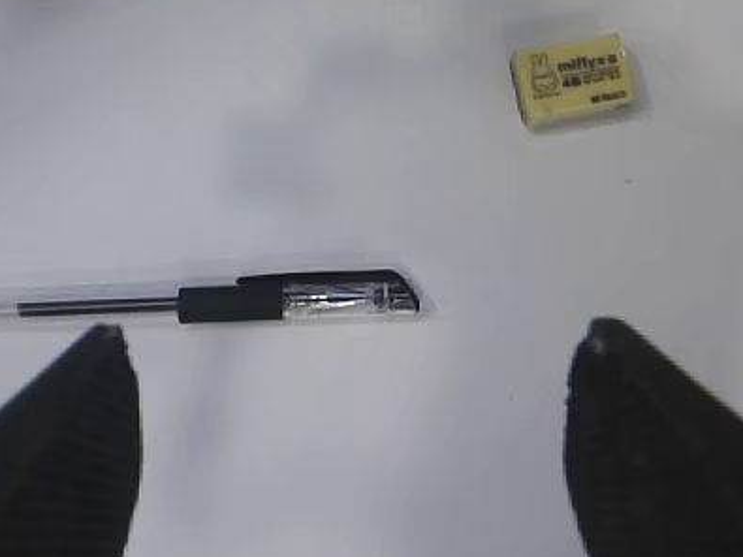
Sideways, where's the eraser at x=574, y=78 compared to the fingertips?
69 millimetres right.

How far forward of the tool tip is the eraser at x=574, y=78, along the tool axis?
155 millimetres.

